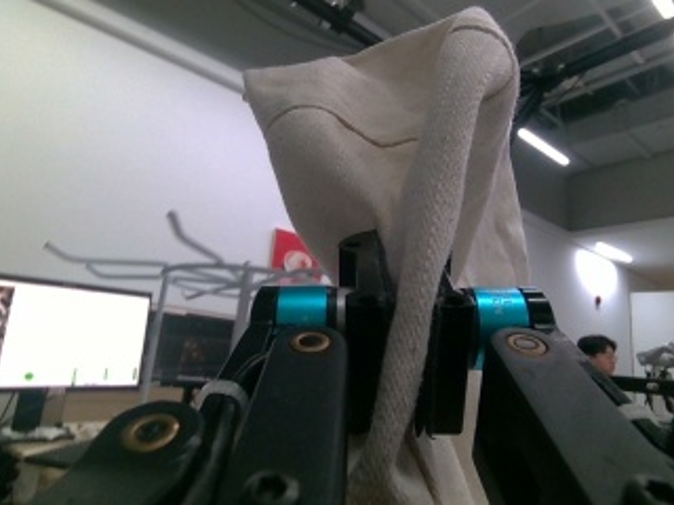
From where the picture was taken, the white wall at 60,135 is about 279 centimetres away.
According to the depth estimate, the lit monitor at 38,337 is 151 centimetres from the camera.
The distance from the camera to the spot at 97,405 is 220 centimetres.
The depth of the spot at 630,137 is 522 centimetres.
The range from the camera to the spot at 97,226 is 285 centimetres.
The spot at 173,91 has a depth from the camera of 324 centimetres.
